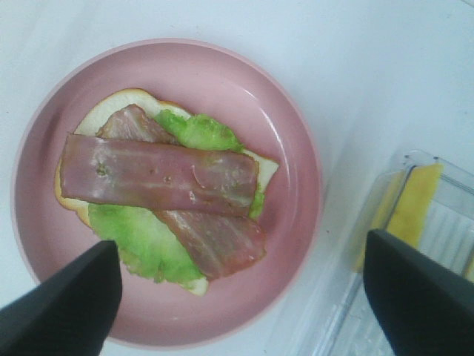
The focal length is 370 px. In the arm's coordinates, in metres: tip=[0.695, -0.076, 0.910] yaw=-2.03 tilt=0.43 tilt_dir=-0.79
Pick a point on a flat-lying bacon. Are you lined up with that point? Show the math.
Flat-lying bacon: at (135, 173)
Where the gripper would land: (203, 219)
Gap right in the image ≈ -0.045 m
Gap up in the image ≈ 0.029 m
Image right, in the arm's axes = (cos(yaw), sin(yaw)) = (cos(-2.03), sin(-2.03)) = (-0.443, -0.896)
Image up, in the arm's axes = (-sin(yaw), cos(yaw)) = (0.896, -0.443)
Move = gap right * image right + gap up * image up = -0.045 * (-0.443, -0.896) + 0.029 * (0.896, -0.443) = (0.046, 0.027) m
Goal = tip + move = (0.695, -0.076) + (0.046, 0.027) = (0.741, -0.049) m
Length of the move = sqrt(0.046^2 + 0.027^2) = 0.053 m
Lined up (within 0.02 m)? 0.053 >= 0.02, so no
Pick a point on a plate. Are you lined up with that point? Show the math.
Plate: at (204, 77)
Where the gripper would land: (203, 219)
Gap right in the image ≈ 0.001 m
Gap up in the image ≈ 0.101 m
Image right, in the arm's axes = (cos(yaw), sin(yaw)) = (cos(-2.03), sin(-2.03)) = (-0.443, -0.896)
Image up, in the arm's axes = (-sin(yaw), cos(yaw)) = (0.896, -0.443)
Move = gap right * image right + gap up * image up = 0.001 * (-0.443, -0.896) + 0.101 * (0.896, -0.443) = (0.090, -0.046) m
Goal = tip + move = (0.695, -0.076) + (0.090, -0.046) = (0.785, -0.122) m
Length of the move = sqrt(0.090^2 + (-0.046)^2) = 0.101 m
Lined up (within 0.02 m)? 0.101 >= 0.02, so no
